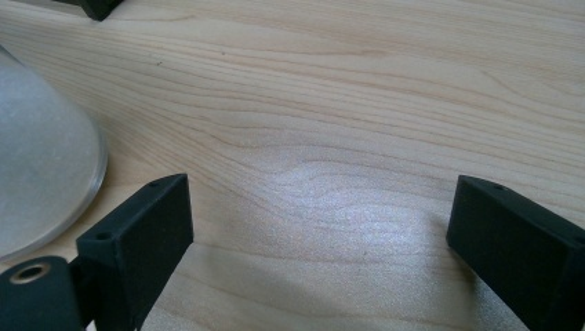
Question: depth from camera for the spot at pixel (315, 217)
Answer: Around 7.8 cm.

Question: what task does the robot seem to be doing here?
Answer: unclear, gripper open over table

Question: So how far away from us is the spot at (43, 157) in this picture?
Answer: Around 6.6 cm.

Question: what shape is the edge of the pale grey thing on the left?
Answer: curved, rounded

Question: closest to cam between the spot at pixel (43, 26) and the spot at pixel (378, 57)?
Answer: The spot at pixel (378, 57).

Question: Range to the spot at pixel (238, 95)?
Answer: Around 10.0 cm.

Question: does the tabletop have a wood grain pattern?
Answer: Yes, there are wood grain lines across it.

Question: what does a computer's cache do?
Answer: It keeps frequently used data close by so it can be accessed faster.

